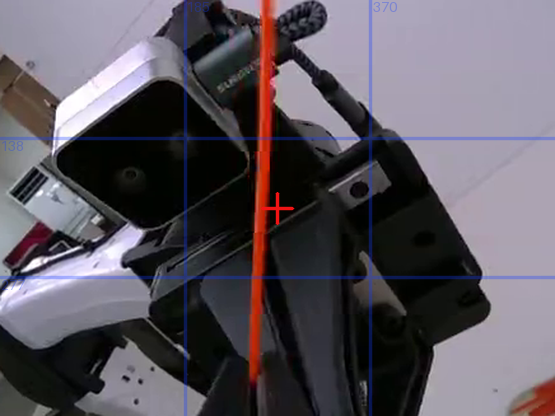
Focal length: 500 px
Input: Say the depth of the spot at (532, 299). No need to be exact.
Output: 646 mm.
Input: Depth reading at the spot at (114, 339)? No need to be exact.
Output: 463 mm.
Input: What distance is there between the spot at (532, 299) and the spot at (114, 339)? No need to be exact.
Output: 509 mm.
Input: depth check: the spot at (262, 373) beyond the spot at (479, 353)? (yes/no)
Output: No.
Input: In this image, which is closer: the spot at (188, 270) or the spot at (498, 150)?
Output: The spot at (188, 270).
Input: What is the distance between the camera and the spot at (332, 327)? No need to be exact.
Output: 123 mm.
